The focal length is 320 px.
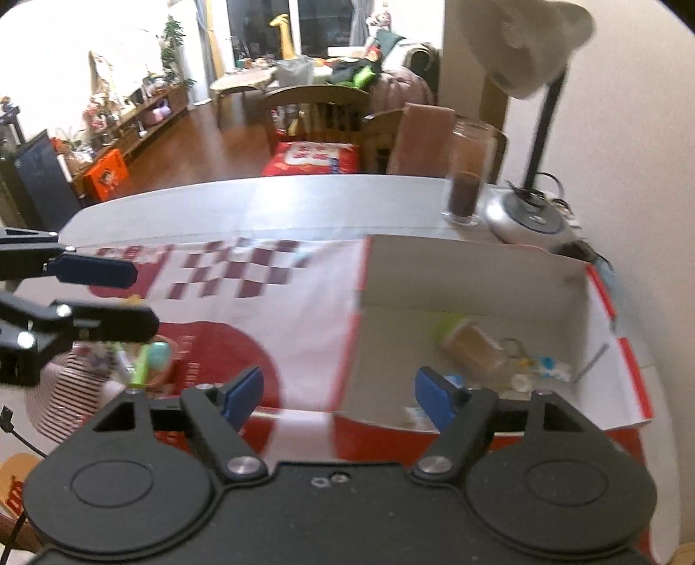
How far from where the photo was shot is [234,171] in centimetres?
222.7

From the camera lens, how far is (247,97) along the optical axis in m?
3.442

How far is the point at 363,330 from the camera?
378 millimetres

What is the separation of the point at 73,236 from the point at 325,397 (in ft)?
2.415

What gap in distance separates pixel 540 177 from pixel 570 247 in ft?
1.464

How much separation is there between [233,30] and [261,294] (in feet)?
15.847

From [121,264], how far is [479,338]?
1.042ft

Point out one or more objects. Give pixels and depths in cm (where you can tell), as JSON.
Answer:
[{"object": "desk lamp", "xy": [526, 52]}, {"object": "striped cup", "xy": [87, 383], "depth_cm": 33.7}, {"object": "open red-and-white cardboard box", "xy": [478, 265], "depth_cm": 34.2}, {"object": "green lid", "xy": [449, 328], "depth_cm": 32.7}]

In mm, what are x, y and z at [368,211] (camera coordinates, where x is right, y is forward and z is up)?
(47, 548, 150)

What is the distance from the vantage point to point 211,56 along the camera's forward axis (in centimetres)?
337.7

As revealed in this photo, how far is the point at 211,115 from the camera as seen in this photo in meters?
3.313

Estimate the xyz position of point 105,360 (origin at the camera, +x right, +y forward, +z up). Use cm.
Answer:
(-32.0, 34.9, -8.6)

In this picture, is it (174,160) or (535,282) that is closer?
(535,282)

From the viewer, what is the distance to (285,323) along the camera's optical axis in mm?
399

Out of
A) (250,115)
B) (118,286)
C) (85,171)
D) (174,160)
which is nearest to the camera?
(118,286)

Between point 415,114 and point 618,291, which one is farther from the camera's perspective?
point 415,114

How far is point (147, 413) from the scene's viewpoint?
0.223ft

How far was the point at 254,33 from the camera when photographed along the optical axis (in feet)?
10.678
